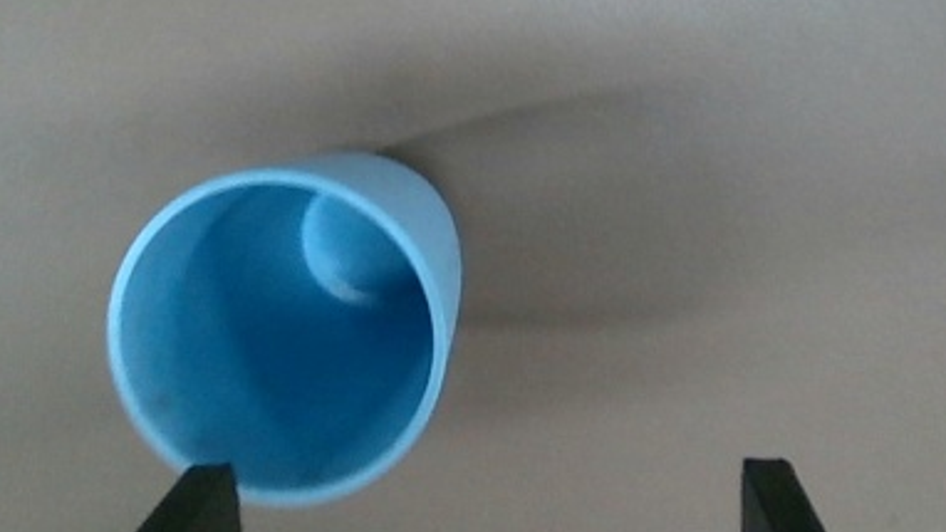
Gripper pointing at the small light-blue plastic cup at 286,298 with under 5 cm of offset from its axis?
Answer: no
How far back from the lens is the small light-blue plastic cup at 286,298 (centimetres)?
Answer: 31.0 cm
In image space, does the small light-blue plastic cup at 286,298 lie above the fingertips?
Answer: yes
